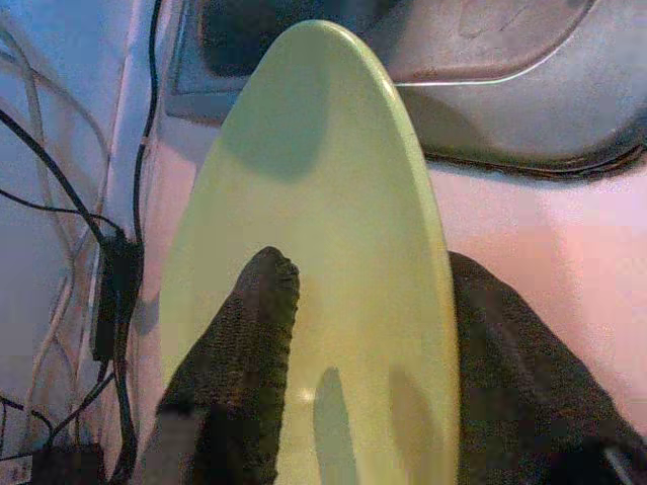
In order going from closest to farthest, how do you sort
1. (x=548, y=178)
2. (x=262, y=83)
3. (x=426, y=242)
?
(x=426, y=242) < (x=548, y=178) < (x=262, y=83)

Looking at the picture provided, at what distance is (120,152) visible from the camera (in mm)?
442

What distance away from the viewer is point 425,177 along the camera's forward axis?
0.08 m

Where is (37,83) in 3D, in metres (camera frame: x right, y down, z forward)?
(-0.270, -0.150, 0.388)

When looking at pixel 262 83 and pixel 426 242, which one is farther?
pixel 262 83

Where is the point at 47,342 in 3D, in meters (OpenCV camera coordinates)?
(-0.311, 0.113, 0.463)

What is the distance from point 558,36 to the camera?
0.09 m

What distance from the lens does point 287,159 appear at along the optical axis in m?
0.16

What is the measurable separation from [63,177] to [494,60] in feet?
1.31

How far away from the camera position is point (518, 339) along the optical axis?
0.211 ft

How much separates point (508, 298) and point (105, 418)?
0.54 meters

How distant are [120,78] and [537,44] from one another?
0.44m

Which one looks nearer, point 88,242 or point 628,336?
point 628,336

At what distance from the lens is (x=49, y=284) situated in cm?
44.5

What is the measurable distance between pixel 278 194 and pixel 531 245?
0.10m

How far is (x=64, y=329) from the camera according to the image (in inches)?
18.41

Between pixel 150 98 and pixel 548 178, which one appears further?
pixel 150 98

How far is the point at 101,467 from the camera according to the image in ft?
1.51

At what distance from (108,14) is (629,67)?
46.6 cm

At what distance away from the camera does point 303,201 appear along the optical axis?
153mm

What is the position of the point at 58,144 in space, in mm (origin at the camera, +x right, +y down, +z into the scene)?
(-265, -98, 410)

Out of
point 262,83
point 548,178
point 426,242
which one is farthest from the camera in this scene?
point 262,83

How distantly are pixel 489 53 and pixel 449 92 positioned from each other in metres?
0.01
